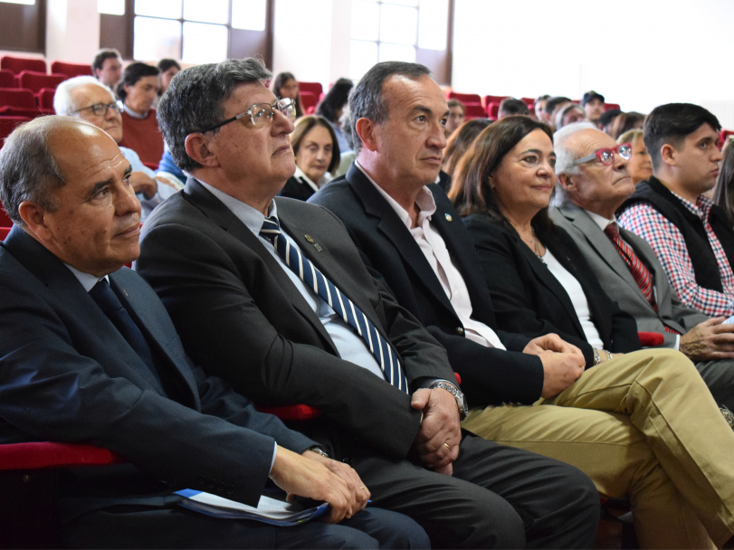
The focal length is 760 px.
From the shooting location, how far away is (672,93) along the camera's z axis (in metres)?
10.7

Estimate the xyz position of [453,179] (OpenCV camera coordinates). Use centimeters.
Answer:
(27, -30, 240)

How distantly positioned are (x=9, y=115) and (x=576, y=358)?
4.78 m

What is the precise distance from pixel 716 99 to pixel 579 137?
890cm

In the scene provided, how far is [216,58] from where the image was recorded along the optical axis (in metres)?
10.2

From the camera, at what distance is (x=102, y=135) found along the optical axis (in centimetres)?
129

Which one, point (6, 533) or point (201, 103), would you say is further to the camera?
point (201, 103)

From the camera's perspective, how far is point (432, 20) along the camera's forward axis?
12.0 metres

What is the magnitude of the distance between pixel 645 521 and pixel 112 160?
54.6 inches

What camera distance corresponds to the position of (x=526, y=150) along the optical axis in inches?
89.1

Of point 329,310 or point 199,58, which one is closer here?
point 329,310

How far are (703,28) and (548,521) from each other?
34.6 ft

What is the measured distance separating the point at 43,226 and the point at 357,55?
1059 cm

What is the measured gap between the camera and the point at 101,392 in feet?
3.69

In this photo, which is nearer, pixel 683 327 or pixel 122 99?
pixel 683 327

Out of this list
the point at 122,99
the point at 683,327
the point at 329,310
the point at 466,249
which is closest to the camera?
the point at 329,310

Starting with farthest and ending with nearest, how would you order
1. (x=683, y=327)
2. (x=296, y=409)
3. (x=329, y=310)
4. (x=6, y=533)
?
(x=683, y=327)
(x=329, y=310)
(x=296, y=409)
(x=6, y=533)

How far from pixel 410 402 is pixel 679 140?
1.97 metres

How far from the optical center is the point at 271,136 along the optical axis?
1.68 m

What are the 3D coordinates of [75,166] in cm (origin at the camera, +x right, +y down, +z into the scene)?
(-47, -17, 123)

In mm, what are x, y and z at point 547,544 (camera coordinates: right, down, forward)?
(366, 548, 1541)

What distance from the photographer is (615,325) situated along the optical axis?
2251mm

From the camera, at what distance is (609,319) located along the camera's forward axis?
223 cm
